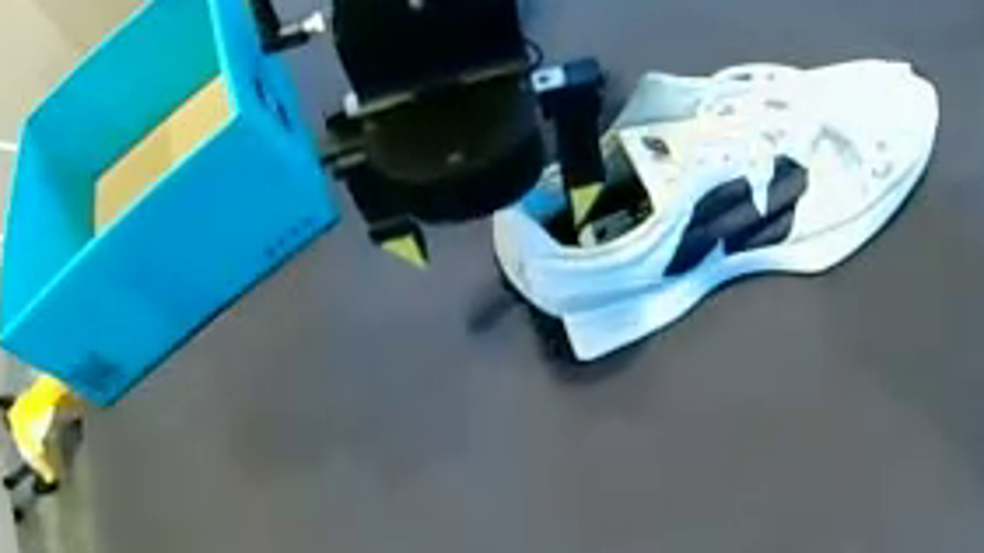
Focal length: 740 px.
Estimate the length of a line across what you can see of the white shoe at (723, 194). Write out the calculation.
Real span ≈ 12.2 cm
Endpoints: (679, 78), (753, 271)
Span in the image = √((753 - 679)² + (271 - 78)²) = 207 px
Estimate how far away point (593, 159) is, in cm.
38.3
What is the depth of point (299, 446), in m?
0.495
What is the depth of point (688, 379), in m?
0.434
